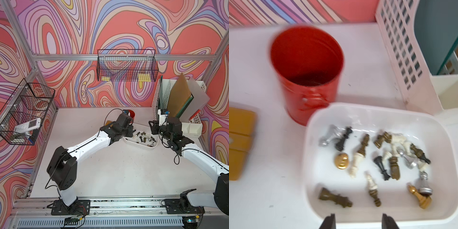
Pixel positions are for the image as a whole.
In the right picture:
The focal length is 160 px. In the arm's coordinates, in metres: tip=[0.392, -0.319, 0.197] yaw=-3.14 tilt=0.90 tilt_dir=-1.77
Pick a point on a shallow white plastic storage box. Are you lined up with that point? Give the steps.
Shallow white plastic storage box: pixel (440, 132)
Spot straight below the gripper: (329, 215)
Error right in the image ≈ 0.187 m
Error up in the image ≈ 0.127 m
Image right, in the arm's axes = (cos(yaw), sin(yaw)) = (cos(-3.14), sin(-3.14)) = (-1.000, -0.002)
Image up, in the arm's axes = (-sin(yaw), cos(yaw)) = (0.002, -1.000)
Move = error right · image right + error up · image up = 0.187 · (-1.000, -0.002) + 0.127 · (0.002, -1.000) = (-0.187, -0.127) m
New position = tip + move = (0.392, -0.319) + (-0.187, -0.127) = (0.205, -0.446) m
Distance to move = √((-0.187)² + (-0.127)²) = 0.226 m
Lined up (within 0.02 m)? 0.226 ≥ 0.02, so no
